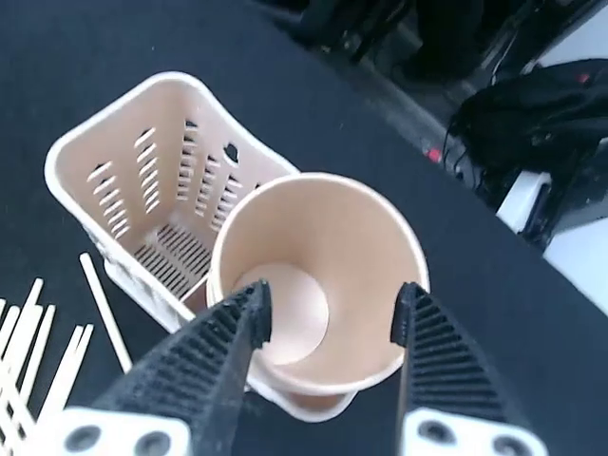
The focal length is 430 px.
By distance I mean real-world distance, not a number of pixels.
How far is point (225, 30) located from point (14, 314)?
0.276m

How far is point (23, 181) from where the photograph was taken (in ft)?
0.948

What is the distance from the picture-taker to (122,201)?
0.768ft

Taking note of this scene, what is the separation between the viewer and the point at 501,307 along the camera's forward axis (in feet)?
1.254

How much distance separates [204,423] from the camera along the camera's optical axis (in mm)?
80

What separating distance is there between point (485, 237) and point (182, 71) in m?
0.304

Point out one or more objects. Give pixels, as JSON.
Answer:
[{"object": "paper cup", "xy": [324, 237]}]

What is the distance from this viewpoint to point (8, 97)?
0.304 m

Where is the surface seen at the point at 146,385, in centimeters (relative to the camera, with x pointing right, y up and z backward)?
(-3.4, -3.2, -8.7)

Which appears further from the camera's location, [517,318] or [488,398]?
[517,318]

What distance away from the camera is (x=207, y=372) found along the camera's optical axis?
0.302 feet

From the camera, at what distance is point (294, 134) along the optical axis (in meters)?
0.369

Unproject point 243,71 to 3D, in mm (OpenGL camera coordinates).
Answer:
(-61, 136, -372)

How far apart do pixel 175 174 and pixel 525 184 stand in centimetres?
83.9

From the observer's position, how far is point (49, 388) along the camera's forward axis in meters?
0.265

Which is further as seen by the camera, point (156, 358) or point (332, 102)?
point (332, 102)

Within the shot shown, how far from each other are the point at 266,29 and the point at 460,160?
0.794 metres

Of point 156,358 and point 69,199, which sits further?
point 69,199
